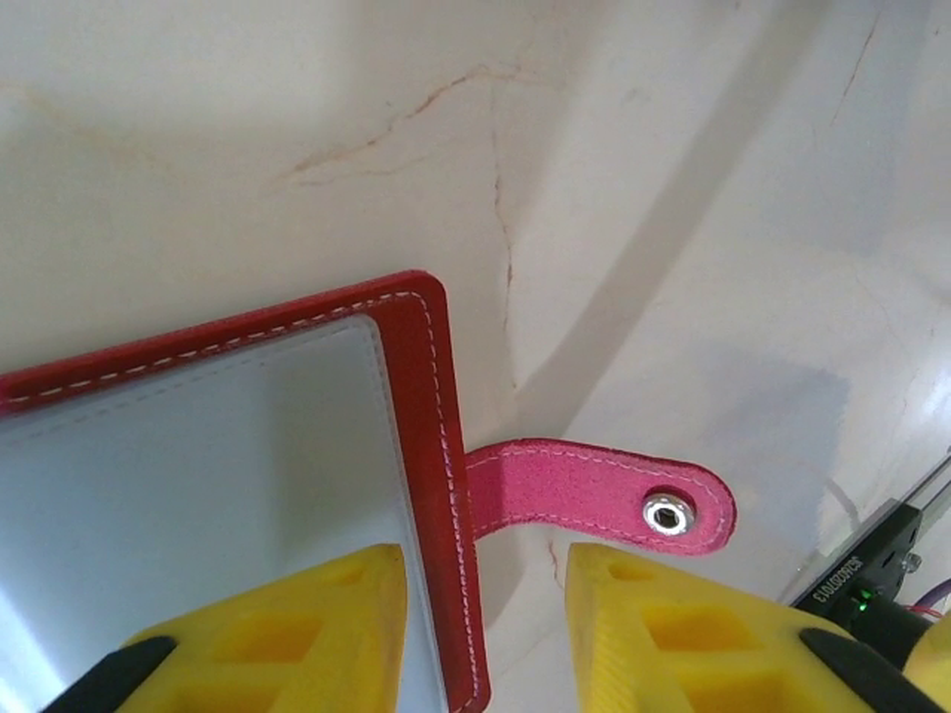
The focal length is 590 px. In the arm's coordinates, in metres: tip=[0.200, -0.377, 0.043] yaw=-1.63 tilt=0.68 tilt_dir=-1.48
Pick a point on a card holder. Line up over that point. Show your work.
Card holder: at (223, 431)
Where the gripper would land: (429, 525)
Offset right in the image ≈ -0.032 m
Offset up in the image ≈ 0.029 m
Image right, in the arm's axes = (cos(yaw), sin(yaw)) = (cos(-1.63), sin(-1.63)) = (-0.059, -0.998)
Image up, in the arm's axes = (-sin(yaw), cos(yaw)) = (0.998, -0.059)
Move = offset right × image right + offset up × image up = -0.032 × (-0.059, -0.998) + 0.029 × (0.998, -0.059) = (0.031, 0.030) m
Target = tip + move = (0.200, -0.377) + (0.031, 0.030) = (0.231, -0.347) m
Length of the move = √(0.031² + 0.030²) = 0.043 m
Lined up to begin with (within 0.02 m)? 0.043 ≥ 0.02, so no
